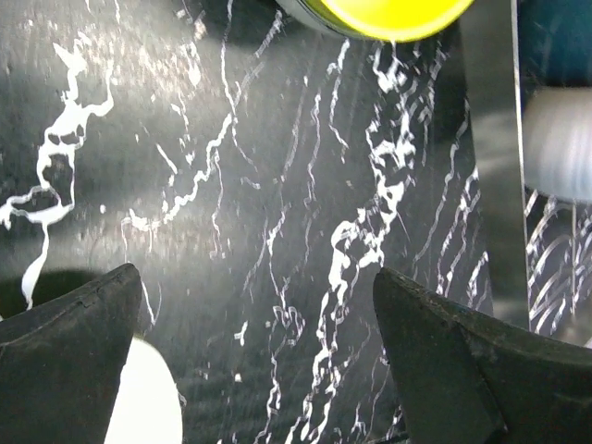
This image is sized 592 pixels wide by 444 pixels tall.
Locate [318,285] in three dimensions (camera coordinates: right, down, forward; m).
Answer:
(0.016, 0.046, 0.292)

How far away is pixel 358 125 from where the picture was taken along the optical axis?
0.270m

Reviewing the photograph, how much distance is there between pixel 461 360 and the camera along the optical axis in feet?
0.281

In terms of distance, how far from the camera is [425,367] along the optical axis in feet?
0.341

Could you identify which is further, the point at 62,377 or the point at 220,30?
the point at 220,30

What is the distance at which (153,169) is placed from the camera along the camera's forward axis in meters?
0.202

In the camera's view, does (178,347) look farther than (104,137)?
Yes

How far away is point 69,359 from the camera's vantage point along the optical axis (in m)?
0.089

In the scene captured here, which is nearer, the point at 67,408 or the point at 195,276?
the point at 67,408

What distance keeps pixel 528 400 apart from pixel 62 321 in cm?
9.2

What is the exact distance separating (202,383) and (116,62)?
0.651ft

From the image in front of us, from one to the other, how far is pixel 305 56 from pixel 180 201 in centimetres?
11.0

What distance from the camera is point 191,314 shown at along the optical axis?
0.784 ft

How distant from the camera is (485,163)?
0.268 m

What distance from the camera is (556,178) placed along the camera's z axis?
25.9 cm

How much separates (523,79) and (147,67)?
215 mm

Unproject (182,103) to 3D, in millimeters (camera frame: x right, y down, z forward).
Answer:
(-58, -61, 201)

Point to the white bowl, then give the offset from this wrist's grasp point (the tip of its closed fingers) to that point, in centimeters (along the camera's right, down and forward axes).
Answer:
[145,397], offset (-5.7, 6.5, 3.5)

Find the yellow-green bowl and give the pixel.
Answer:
[382, 14]
